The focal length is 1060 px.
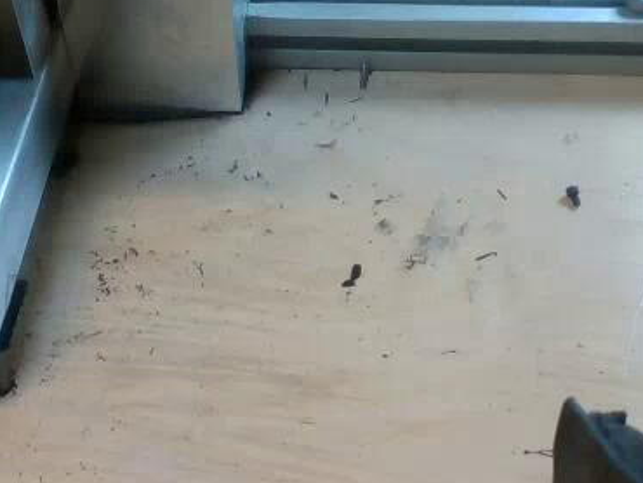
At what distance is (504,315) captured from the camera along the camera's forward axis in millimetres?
425

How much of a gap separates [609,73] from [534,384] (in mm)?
189

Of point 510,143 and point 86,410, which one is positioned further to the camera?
point 510,143

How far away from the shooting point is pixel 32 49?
0.44 metres

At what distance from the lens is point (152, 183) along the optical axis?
483mm

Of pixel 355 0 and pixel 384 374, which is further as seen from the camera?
pixel 355 0

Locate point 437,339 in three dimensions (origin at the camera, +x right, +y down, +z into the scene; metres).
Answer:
(0.045, 0.038, 0.417)

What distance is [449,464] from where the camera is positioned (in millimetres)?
379

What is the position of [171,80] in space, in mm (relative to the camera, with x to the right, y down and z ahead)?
(-70, -75, 492)

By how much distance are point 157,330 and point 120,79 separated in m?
0.13

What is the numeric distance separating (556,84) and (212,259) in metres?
0.19

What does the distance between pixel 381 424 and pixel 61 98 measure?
0.677 feet

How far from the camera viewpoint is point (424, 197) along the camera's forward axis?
18.57 inches

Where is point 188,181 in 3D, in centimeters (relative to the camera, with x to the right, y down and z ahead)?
(-6.1, -2.8, 48.3)

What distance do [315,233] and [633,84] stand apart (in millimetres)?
176

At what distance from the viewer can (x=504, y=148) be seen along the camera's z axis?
1.611ft

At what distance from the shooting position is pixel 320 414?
15.54 inches

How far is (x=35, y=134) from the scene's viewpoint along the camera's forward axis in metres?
0.43

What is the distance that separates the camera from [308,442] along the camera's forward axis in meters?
0.39

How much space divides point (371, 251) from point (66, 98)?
156 mm
